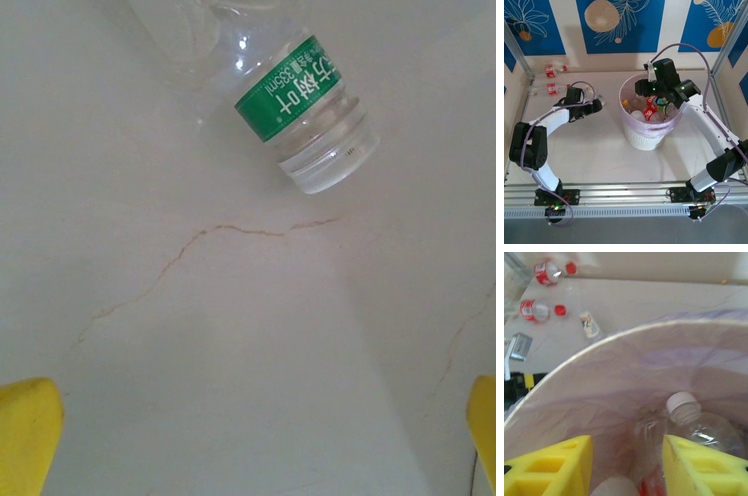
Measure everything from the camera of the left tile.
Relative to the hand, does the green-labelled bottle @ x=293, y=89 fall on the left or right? Right
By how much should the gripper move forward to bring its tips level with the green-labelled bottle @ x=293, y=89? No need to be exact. 3 inches
